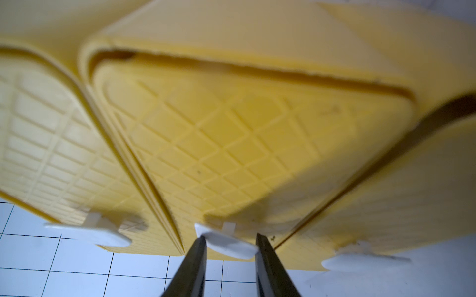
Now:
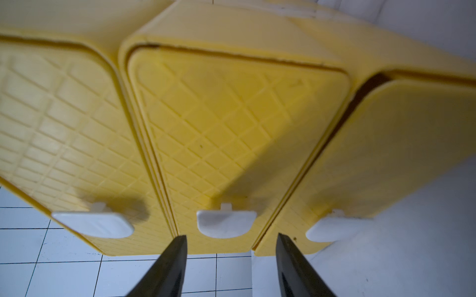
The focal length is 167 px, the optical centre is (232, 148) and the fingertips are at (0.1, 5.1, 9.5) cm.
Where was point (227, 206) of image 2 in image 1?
[231, 225]
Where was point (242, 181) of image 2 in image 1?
[247, 208]
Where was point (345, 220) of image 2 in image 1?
[374, 259]
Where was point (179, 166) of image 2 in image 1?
[175, 187]
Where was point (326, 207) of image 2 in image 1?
[349, 238]
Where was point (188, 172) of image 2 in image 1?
[186, 193]
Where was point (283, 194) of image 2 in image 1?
[297, 222]
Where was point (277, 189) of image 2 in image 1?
[289, 217]
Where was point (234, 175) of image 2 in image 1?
[240, 201]
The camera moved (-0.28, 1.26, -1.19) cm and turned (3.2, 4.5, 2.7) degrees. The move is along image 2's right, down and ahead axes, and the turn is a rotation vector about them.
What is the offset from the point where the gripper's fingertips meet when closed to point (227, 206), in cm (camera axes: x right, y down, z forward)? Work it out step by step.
In image 1: (231, 225)
Lens distortion: small
With the camera's turn undone = (231, 225) rotated by (-3.2, -4.5, -2.7) degrees = (222, 237)
Shift in y = 237 − 206 = 31 px
Pixels from centre = 237 − 148 = 89 px
Depth = (focal length × move down − pixels from centre × move ahead) ÷ shift = (167 × 1.26 − 89 × (-1.19)) ÷ 31 = (210.42 − (-105.91)) ÷ 31 = 316.33 ÷ 31 = 10.2 cm
Right of the camera ≈ -0.3 cm
Down from the camera ≈ 3.3 cm
Offset = (right, down, depth) − fingertips = (-0.3, 3.3, 10.2) − (0.1, 5.1, 9.5) = (-0.4, -1.8, 0.7) cm
Between the fingers? maybe
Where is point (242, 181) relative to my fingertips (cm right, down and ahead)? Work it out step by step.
In image 1: (247, 208)
Lens distortion: small
With the camera's turn undone = (247, 208) rotated by (-3.2, -4.5, -2.7) degrees = (237, 218)
Shift in y = 218 − 181 = 37 px
Pixels from centre = 218 − 148 = 70 px
Depth = (focal length × move down − pixels from centre × move ahead) ÷ shift = (167 × 1.26 − 70 × (-1.19)) ÷ 37 = (210.42 − (-83.3)) ÷ 37 = 293.72 ÷ 37 = 7.9 cm
Right of the camera = (x − centre x) × depth ÷ focal length = (242 − 232) × 7.9 ÷ 167 = 0.5 cm
Down from the camera = (y − centre y) × depth ÷ focal length = (181 − 148) × 7.9 ÷ 167 = 1.6 cm
Offset = (right, down, depth) − fingertips = (0.5, 1.6, 7.9) − (0.1, 5.1, 9.5) = (0.4, -3.5, -1.6) cm
Between the fingers? no
